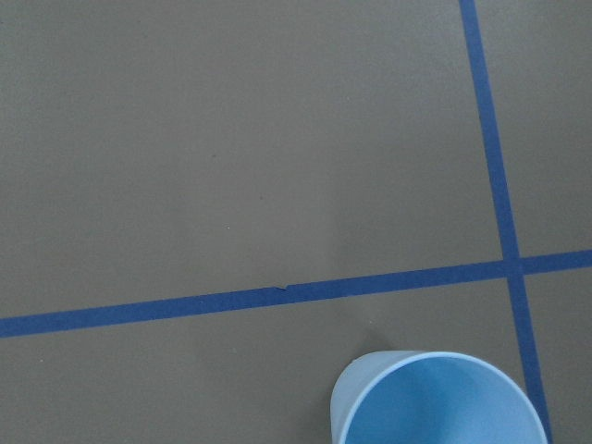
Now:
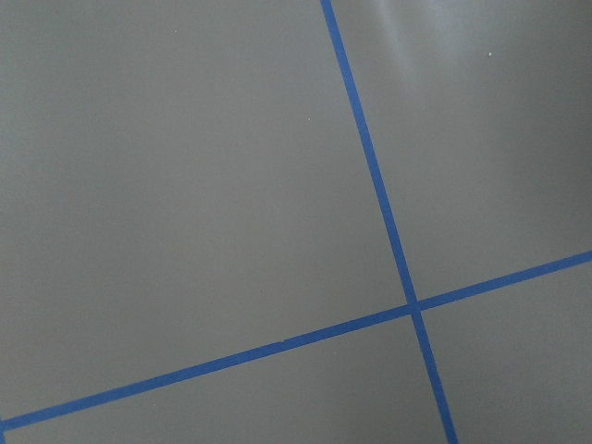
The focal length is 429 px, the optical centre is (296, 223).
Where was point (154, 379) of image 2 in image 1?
[53, 317]
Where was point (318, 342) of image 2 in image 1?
[344, 300]
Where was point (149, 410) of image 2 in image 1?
[33, 369]
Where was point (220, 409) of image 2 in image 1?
[157, 387]
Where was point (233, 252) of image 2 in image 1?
[225, 127]
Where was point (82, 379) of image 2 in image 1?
out of view
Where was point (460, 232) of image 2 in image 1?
out of view
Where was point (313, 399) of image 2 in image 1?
[321, 396]
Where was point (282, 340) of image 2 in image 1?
[284, 286]
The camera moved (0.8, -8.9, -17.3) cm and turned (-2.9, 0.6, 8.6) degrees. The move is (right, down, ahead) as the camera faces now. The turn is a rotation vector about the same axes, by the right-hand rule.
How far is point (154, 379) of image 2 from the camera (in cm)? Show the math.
In image 1: (53, 317)
Lens distortion: small
Without the rotation = (53, 317) rotated by (2.9, -0.6, -8.6) degrees = (65, 330)
Parallax in x = 65 - 154 = -89 px
Pixels from centre = 65 - 296 = -231 px
Depth = (focal length * move right - pixels from centre * move ahead) / parallax = (429 * 0.8 - (-231) * (-17.3)) / (-89) = (343.2 - 3996.3) / (-89) = -3653.1 / (-89) = 41.0 cm
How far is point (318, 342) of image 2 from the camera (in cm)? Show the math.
In image 1: (344, 300)
Lens distortion: small
Without the rotation = (344, 300) rotated by (2.9, -0.6, -8.6) degrees = (348, 270)
Parallax in y = 270 - 342 = -72 px
Pixels from centre = 270 - 223 = 47 px
Depth = (focal length * move down - pixels from centre * move ahead) / parallax = (429 * (-8.9) - 47 * (-17.3)) / (-72) = (-3818.1 - (-813.1)) / (-72) = -3005 / (-72) = 41.7 cm
